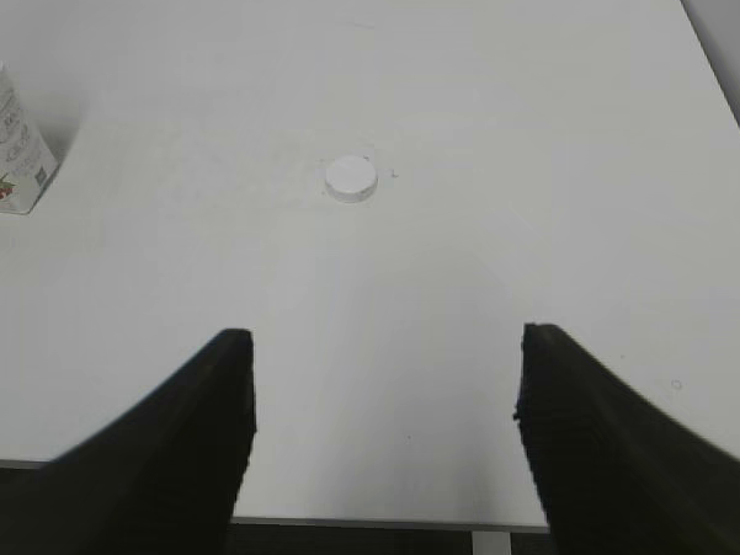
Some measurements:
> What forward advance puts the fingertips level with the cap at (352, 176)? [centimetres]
34.2 centimetres.
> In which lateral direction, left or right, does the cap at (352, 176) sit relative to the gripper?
Left.
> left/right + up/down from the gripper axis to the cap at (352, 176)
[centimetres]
Left: 2.3 centimetres, then down: 7.0 centimetres.
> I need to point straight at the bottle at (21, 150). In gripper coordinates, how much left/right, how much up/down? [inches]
Left: 9.5 inches, then down: 1.5 inches.
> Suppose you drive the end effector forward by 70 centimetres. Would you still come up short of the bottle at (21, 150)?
No.
